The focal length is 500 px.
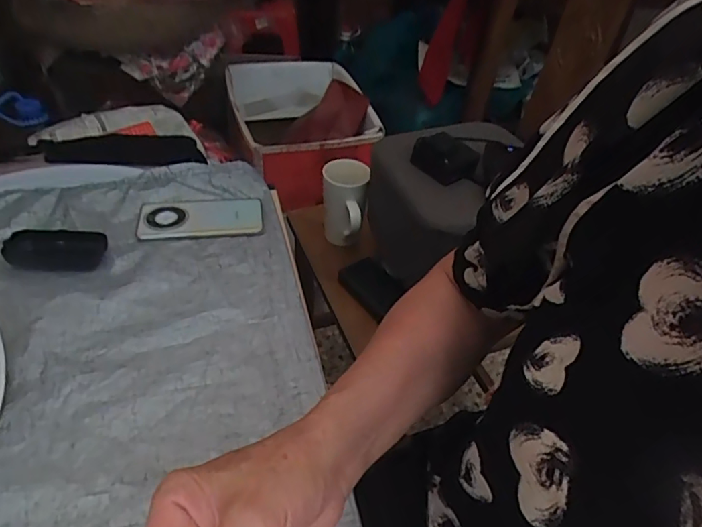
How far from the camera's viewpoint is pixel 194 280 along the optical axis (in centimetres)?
59.6

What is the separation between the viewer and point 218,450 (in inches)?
17.74

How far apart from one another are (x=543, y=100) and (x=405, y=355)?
665 mm

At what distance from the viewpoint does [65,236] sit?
1.983ft

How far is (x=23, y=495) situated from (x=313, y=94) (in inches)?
65.38

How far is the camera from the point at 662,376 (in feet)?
0.731

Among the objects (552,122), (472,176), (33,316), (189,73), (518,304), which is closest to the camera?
(552,122)

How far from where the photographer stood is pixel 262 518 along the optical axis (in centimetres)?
23.5

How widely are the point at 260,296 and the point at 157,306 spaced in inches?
4.52

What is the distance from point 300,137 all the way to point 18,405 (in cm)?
122.7

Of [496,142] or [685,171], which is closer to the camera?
[685,171]

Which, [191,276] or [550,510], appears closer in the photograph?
[550,510]

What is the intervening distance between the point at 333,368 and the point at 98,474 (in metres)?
0.877

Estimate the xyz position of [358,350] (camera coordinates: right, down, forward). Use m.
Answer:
(0.011, 0.143, 0.821)

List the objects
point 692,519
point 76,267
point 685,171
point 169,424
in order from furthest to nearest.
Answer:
point 76,267, point 169,424, point 685,171, point 692,519

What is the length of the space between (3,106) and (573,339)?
1288 millimetres

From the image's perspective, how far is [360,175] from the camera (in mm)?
887

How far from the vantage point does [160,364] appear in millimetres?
511

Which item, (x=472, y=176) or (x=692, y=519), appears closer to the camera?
(x=692, y=519)

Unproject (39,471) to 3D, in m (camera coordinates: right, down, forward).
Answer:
(-0.258, 0.172, 0.417)

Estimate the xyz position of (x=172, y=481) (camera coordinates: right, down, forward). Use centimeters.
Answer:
(-9.2, 11.2, 25.9)

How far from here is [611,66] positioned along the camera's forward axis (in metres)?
0.287

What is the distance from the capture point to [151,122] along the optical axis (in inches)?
43.98
